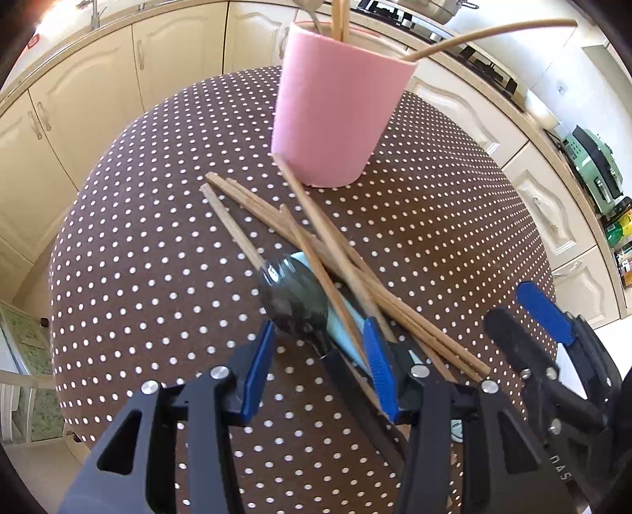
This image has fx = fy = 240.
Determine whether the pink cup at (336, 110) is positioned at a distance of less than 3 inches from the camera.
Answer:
nope
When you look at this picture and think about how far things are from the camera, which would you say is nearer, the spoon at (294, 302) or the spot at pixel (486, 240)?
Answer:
In the comparison between the spoon at (294, 302) and the spot at pixel (486, 240), the closer to the camera is the spoon at (294, 302).
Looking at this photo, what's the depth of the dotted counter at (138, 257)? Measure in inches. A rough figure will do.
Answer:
Seen from the camera, the dotted counter at (138, 257) lies at a depth of 5 inches.
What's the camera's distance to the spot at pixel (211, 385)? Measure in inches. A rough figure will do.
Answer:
From the viewpoint of this photo, the spot at pixel (211, 385) is 3 inches away.
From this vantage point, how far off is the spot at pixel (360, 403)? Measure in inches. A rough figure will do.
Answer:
The spot at pixel (360, 403) is at a depth of 5 inches.
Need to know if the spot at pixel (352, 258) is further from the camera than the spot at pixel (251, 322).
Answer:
yep
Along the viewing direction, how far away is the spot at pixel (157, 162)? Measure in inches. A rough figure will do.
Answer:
The estimated depth of the spot at pixel (157, 162) from the camera is 6 inches.
